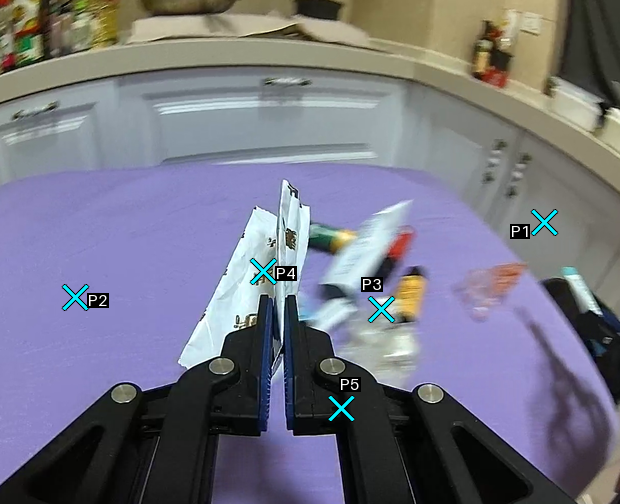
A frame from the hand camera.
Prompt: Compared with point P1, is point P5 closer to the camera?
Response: yep

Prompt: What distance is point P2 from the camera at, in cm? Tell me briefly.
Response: 21.5 cm from the camera.

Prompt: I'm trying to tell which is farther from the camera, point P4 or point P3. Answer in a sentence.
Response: Point P3 is further.

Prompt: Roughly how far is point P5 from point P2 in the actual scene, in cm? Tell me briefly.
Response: About 25.6 cm.

